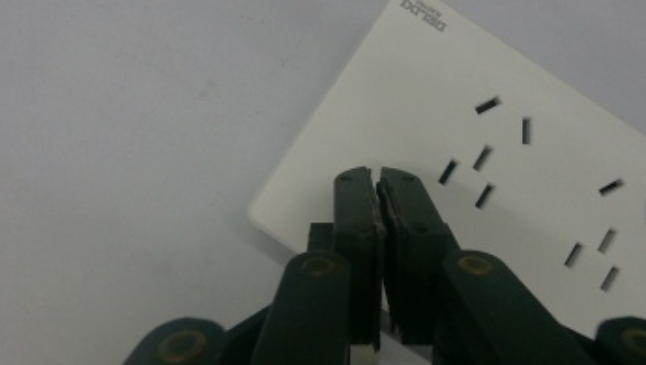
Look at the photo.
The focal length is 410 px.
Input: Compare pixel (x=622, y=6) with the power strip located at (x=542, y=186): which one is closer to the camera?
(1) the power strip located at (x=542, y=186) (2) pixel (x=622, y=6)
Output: (1)
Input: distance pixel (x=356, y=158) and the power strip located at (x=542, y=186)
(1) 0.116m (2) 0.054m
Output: (2)
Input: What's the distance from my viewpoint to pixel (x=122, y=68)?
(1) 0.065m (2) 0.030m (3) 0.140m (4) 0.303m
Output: (3)
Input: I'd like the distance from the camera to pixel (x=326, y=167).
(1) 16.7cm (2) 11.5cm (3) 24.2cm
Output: (2)
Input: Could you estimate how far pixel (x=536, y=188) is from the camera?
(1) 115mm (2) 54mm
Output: (1)
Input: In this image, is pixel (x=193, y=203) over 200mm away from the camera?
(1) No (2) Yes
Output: (1)
